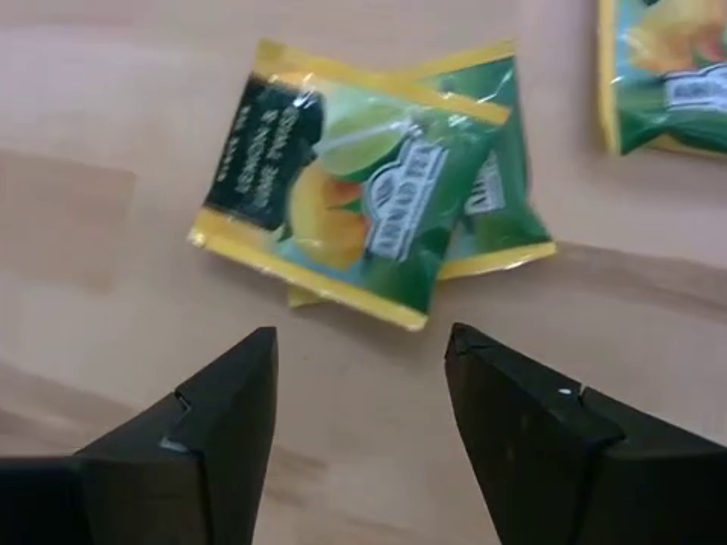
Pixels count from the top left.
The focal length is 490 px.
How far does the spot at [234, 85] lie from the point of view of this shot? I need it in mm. It's 160 millimetres away.
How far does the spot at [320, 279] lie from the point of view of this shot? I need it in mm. It's 143 millimetres away.
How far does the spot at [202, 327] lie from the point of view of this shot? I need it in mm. It's 154 millimetres away.
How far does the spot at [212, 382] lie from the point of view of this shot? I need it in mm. It's 75 millimetres away.
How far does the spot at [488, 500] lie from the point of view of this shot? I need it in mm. It's 89 millimetres away.
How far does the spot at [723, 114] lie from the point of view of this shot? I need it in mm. It's 133 millimetres away.
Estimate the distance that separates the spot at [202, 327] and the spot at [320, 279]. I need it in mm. Close to 43 millimetres.
